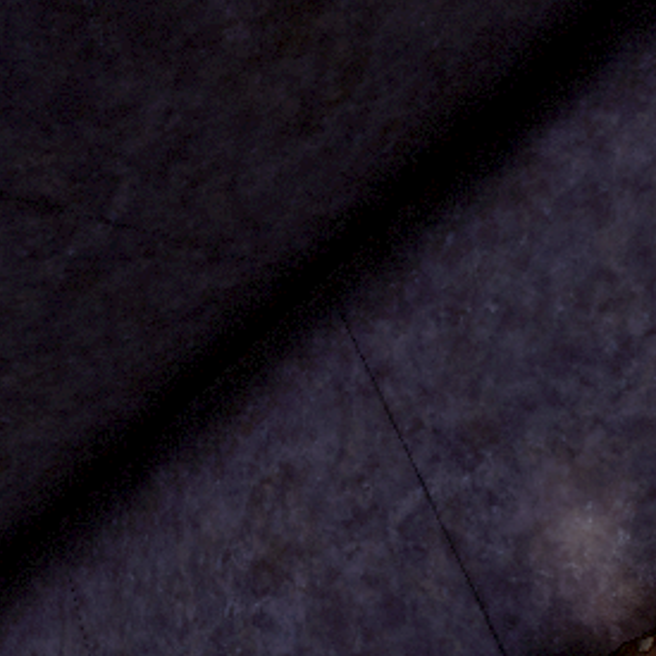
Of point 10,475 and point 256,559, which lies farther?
point 10,475

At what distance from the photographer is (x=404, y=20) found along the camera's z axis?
3808mm

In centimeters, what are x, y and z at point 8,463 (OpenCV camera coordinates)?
(-257, 110, 588)

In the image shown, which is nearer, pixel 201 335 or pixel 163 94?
pixel 163 94

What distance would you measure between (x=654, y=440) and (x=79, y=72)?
3.22 m

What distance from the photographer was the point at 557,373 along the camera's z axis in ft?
14.1

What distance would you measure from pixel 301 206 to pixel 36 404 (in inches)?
94.3

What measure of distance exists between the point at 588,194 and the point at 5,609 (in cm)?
704

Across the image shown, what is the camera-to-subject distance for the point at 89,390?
544 centimetres

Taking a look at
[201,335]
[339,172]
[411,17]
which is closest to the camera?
[411,17]

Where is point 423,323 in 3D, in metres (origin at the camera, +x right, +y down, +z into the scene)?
(0.58, -0.01, 4.89)

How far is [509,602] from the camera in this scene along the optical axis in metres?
4.27

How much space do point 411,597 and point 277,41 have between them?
3250 millimetres

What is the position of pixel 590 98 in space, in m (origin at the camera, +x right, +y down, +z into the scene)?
(1.41, -1.22, 4.41)

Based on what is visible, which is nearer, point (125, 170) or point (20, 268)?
point (125, 170)

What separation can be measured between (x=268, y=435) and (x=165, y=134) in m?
2.57

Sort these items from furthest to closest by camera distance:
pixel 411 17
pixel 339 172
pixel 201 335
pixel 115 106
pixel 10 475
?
pixel 10 475, pixel 201 335, pixel 339 172, pixel 411 17, pixel 115 106

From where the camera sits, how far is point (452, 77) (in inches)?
168

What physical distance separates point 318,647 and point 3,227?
3.37 m

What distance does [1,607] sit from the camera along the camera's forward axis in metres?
7.83

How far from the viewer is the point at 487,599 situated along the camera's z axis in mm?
4353

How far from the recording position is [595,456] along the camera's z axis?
13.4ft

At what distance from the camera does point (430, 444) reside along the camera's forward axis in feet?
15.5
